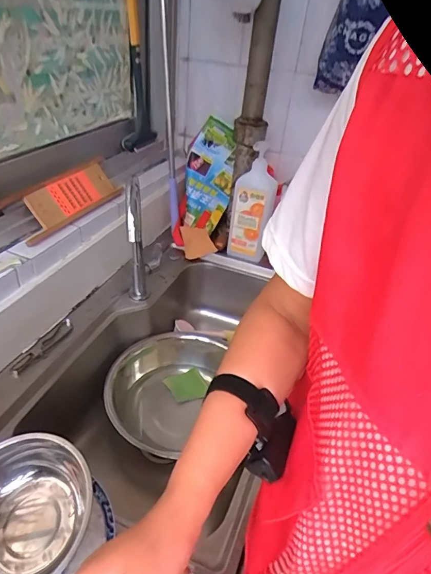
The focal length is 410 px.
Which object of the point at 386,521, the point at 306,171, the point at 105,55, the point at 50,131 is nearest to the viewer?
the point at 386,521

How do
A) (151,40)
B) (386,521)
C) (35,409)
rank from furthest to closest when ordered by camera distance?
1. (151,40)
2. (35,409)
3. (386,521)

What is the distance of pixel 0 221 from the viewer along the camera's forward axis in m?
0.741

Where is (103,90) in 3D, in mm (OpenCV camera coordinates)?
(-284, -493, 1042)

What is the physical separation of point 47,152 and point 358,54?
27.69 inches

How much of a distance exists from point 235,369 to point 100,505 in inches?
11.59

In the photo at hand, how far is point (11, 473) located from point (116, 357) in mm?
452

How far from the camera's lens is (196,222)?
1.197 m

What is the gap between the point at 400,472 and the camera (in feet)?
0.863

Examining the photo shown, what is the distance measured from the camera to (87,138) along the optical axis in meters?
1.018

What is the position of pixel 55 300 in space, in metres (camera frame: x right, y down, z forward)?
(-0.330, 0.029, 0.821)

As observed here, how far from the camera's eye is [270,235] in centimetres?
39.6

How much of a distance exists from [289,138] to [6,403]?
989mm

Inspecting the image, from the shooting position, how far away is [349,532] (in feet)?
1.004

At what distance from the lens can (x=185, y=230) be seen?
1.174m

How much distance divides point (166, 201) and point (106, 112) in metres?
0.276

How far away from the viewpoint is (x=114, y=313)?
35.59 inches

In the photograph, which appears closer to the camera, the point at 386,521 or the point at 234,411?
the point at 386,521

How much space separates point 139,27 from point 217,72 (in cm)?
23.0

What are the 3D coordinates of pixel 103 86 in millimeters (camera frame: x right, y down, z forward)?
(-283, -503, 1043)

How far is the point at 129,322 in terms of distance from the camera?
946mm

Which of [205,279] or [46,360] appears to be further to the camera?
[205,279]

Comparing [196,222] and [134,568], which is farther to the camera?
[196,222]
